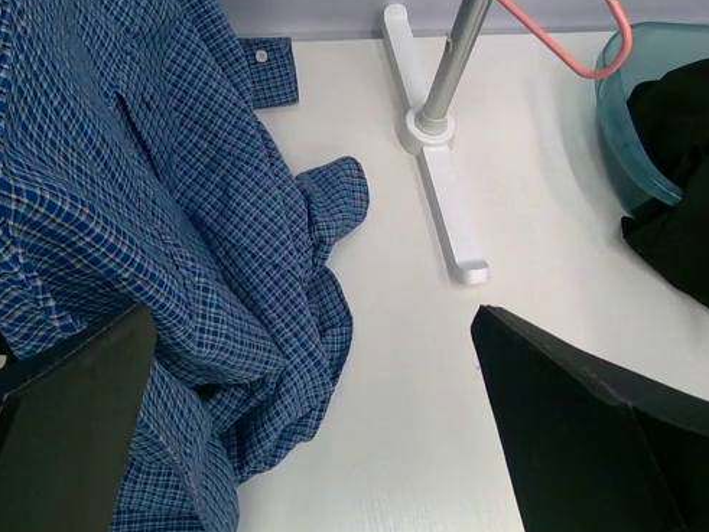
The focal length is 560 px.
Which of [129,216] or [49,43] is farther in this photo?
[129,216]

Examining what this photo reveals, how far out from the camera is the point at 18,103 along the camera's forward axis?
173mm

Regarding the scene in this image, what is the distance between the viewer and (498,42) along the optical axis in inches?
28.06

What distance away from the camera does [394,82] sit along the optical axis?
65.8 cm

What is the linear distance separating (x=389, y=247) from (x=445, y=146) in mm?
132

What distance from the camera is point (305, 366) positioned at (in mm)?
410

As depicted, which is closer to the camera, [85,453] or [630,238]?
[85,453]

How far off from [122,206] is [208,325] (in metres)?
0.08

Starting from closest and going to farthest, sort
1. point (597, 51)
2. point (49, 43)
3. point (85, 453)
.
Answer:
point (85, 453)
point (49, 43)
point (597, 51)

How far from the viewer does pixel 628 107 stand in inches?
24.28

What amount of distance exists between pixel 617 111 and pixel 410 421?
1.212 feet

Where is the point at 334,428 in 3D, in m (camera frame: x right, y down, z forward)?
(-0.018, 0.138, 0.479)

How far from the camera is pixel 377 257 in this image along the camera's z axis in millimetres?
555

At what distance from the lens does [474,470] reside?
0.48m

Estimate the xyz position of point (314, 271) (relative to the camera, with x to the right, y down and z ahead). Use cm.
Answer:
(-3.6, 0.5, 50.0)

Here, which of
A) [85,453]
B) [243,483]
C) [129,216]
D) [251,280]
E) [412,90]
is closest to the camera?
[85,453]

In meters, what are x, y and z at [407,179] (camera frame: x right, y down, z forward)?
(0.056, -0.092, 0.601)

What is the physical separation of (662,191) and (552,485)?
506 millimetres

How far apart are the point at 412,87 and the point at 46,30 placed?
0.48m

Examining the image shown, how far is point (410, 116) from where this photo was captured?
0.60 meters

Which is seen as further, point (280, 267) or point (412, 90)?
point (412, 90)

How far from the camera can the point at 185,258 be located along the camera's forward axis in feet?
0.94

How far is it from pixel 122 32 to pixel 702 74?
0.58 meters
